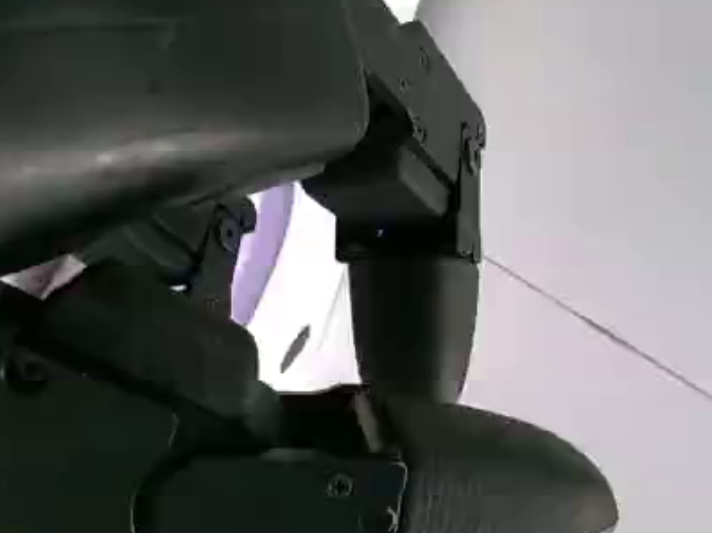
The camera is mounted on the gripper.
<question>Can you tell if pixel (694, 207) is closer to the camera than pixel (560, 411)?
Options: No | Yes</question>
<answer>Yes</answer>
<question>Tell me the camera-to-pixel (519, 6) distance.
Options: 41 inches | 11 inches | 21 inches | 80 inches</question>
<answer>21 inches</answer>
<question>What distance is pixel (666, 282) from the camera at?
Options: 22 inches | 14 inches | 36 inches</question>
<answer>22 inches</answer>
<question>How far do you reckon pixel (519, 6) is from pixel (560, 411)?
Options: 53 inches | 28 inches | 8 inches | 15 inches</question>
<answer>15 inches</answer>
